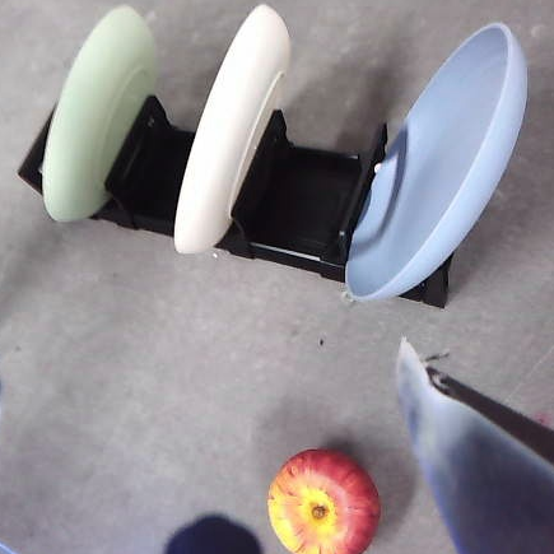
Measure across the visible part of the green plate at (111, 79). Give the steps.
Actual span: about 18.7 cm
Edges: (53, 218), (139, 16)
Span in the image = sqrt((139 - 53)^2 + (218 - 16)^2) = 220 px
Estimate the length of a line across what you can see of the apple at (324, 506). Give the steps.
Actual span: about 7.0 cm
Edges: (268, 506), (380, 506)
Span in the image = 380 - 268 = 112 px
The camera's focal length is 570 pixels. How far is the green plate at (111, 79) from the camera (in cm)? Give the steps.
Depth = focal length * actual span / span in the image = 570 * 18.7 / 220 = 48.5 cm
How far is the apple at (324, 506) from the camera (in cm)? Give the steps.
Depth = focal length * actual span / span in the image = 570 * 7.0 / 112 = 35.6 cm
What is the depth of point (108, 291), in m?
0.56
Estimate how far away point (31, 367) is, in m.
0.55
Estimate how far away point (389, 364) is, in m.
0.44
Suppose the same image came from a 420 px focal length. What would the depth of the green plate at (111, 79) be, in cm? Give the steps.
Depth = focal length * actual span / span in the image = 420 * 18.7 / 220 = 35.7 cm
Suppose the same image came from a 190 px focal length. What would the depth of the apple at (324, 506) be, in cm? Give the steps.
Depth = focal length * actual span / span in the image = 190 * 7.0 / 112 = 11.9 cm
